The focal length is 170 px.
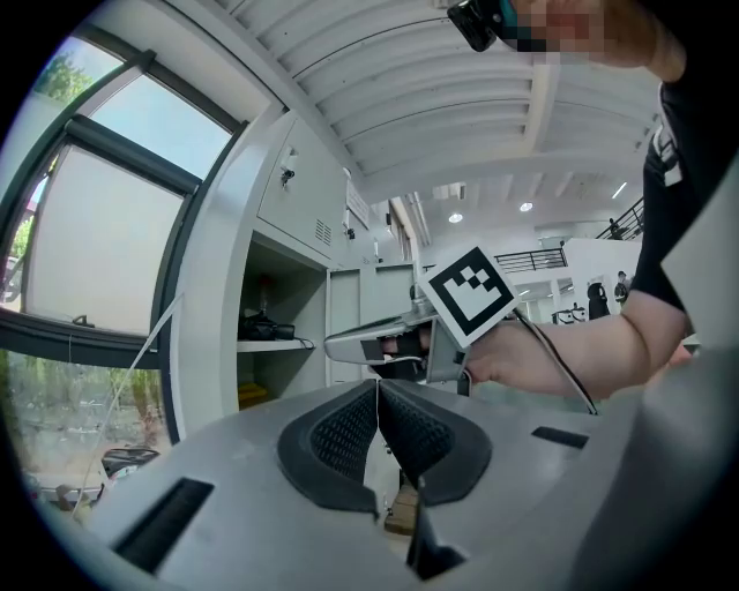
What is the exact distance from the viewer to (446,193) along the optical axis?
4553 mm

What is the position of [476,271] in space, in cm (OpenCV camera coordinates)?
(8.1, -1.8, 12.2)

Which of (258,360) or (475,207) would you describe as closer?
(258,360)

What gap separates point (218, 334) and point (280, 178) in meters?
0.362

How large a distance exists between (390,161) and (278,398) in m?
2.169

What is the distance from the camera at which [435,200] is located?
15.864 ft

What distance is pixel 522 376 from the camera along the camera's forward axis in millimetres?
129

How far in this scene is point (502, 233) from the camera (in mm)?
4958

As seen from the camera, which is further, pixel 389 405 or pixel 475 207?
pixel 475 207

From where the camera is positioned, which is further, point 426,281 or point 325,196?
point 325,196

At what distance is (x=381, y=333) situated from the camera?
5.81 inches

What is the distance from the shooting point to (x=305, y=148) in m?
0.423

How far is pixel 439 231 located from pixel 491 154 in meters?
5.304

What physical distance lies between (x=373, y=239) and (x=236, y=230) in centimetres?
67.7

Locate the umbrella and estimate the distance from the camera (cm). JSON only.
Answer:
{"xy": [260, 329], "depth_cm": 39.0}

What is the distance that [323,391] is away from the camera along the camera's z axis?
0.280 feet

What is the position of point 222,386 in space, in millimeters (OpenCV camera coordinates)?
(-226, 139, 200)

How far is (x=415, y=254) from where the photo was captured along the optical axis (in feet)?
20.657
